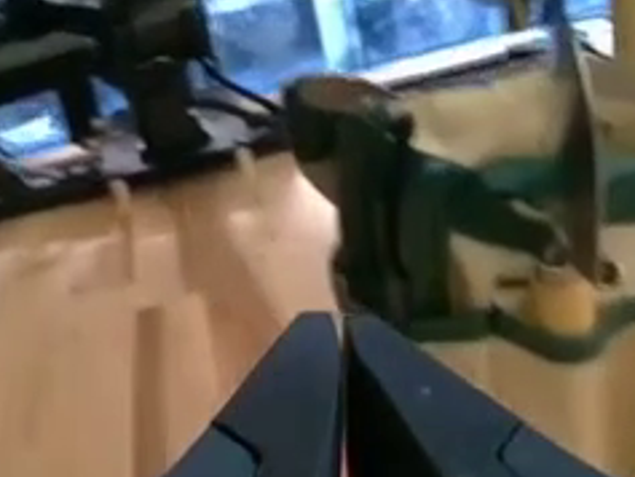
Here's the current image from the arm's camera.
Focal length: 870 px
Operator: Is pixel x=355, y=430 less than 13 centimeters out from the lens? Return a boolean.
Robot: true
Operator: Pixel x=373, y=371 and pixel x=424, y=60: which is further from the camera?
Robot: pixel x=424, y=60
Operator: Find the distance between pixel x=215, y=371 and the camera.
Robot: 45.6 centimeters
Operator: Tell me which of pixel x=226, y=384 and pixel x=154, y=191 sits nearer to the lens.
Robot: pixel x=226, y=384
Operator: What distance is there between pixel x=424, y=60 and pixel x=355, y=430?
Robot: 82.0 centimeters
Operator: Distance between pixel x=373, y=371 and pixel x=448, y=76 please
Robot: 74.7 centimeters
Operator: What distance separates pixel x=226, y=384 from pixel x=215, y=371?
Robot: 1.5 centimeters
